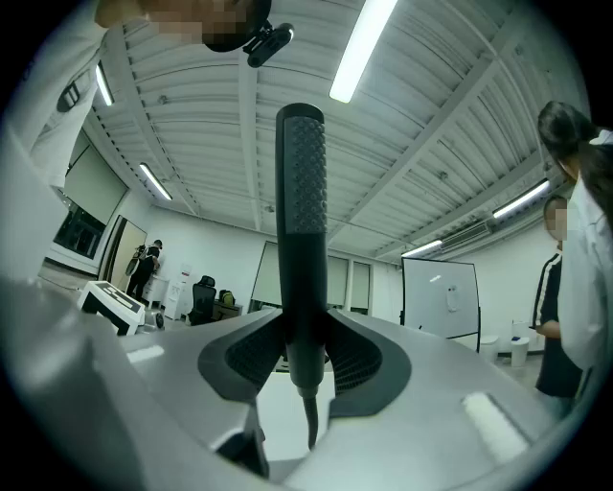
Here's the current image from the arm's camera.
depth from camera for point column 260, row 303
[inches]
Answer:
about 132.9 inches
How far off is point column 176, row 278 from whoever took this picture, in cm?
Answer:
about 268.7 centimeters
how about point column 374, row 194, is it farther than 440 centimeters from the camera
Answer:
no
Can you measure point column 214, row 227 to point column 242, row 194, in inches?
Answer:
about 67.9 inches
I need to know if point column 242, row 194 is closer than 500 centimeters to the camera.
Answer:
yes
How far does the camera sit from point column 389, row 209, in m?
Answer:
about 2.469 meters
